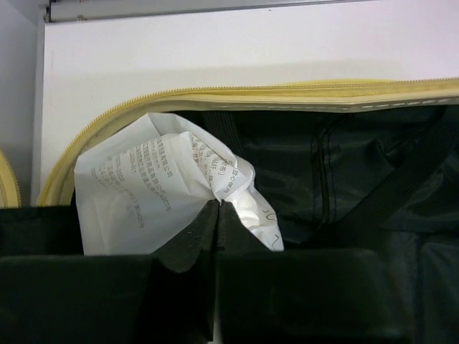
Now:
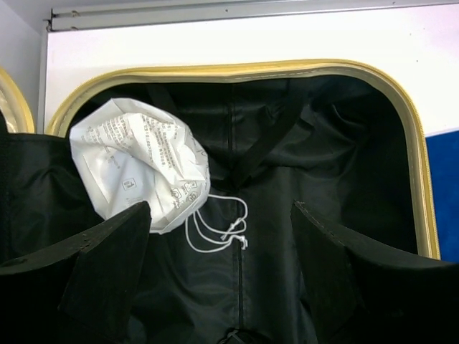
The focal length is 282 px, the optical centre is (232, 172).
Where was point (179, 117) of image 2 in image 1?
[243, 157]
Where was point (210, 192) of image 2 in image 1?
hidden
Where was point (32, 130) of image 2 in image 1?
[15, 203]
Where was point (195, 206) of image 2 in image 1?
hidden
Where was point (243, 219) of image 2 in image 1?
hidden
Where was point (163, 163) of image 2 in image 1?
hidden
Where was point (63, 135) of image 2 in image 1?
[67, 200]
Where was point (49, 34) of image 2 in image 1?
[47, 27]
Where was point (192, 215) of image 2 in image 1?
hidden
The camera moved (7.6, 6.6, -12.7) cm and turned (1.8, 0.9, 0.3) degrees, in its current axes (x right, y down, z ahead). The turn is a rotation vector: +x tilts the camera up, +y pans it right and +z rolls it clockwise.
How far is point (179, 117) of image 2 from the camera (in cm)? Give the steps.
Match in image 1: (243, 157)
Lens distortion: small
Corrected for the turn = (243, 157) rotated by (-1.8, -0.9, -0.3) degrees = (238, 166)
Disparity in x = 238 − 179 = 59 px
Pixels from centre = 238 − 232 = 6 px
Depth = (focal length × move right − pixels from centre × move ahead) / disparity = (282 × 7.6 − 6 × (-12.7)) / 59 = (2143.2 − (-76.2)) / 59 = 2219.4 / 59 = 37.6 cm
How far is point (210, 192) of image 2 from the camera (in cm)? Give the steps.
Match in image 1: hidden, so can't triangulate
Depth ≈ 38.2 cm
